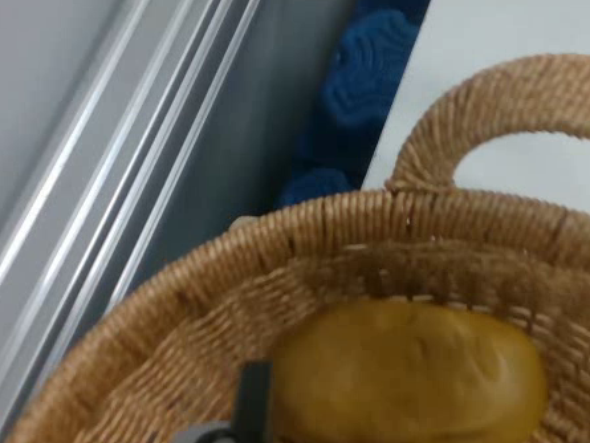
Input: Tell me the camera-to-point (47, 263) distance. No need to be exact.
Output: about 42 cm
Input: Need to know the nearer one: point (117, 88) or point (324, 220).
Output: point (324, 220)
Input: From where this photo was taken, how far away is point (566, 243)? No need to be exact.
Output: about 24 cm
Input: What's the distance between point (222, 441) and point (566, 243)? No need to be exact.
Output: about 15 cm
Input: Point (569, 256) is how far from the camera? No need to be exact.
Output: about 25 cm
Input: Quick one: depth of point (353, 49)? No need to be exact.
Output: about 63 cm
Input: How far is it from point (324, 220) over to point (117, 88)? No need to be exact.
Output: about 25 cm
